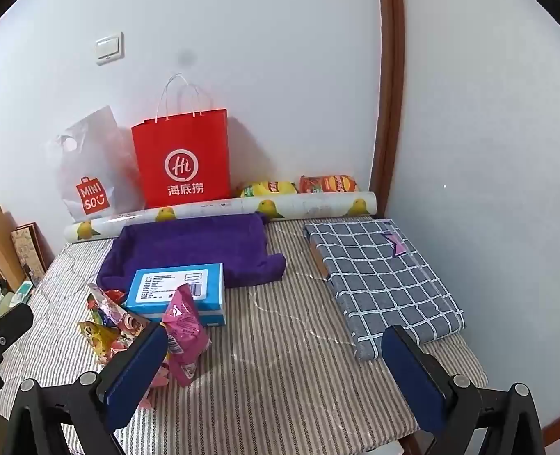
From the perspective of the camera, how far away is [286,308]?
403 mm

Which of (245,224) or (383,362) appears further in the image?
(245,224)

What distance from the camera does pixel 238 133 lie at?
0.67m

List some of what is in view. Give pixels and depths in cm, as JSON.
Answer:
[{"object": "pink packet", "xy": [184, 334], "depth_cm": 26.9}, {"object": "folded checked cloth", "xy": [385, 276], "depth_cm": 43.6}, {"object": "box", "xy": [155, 287], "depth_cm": 35.2}]

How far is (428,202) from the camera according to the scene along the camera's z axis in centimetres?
59.2

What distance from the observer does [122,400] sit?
0.06 m

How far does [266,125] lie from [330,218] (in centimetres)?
31.7

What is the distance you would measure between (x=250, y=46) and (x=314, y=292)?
2.060 ft

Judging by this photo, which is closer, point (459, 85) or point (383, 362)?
point (383, 362)

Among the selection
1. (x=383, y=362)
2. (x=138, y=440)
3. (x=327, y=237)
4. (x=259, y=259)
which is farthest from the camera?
(x=327, y=237)

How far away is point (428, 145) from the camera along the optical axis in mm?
562

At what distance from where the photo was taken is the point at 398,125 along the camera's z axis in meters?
0.67

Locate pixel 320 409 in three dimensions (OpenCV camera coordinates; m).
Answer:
(0.053, 0.226, 0.255)

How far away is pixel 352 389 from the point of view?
0.907 ft

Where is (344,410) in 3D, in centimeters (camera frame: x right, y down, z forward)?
(8.5, 22.9, 25.2)

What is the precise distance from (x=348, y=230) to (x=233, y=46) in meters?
0.56

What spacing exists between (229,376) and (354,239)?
0.37 meters

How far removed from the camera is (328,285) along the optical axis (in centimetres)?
45.2
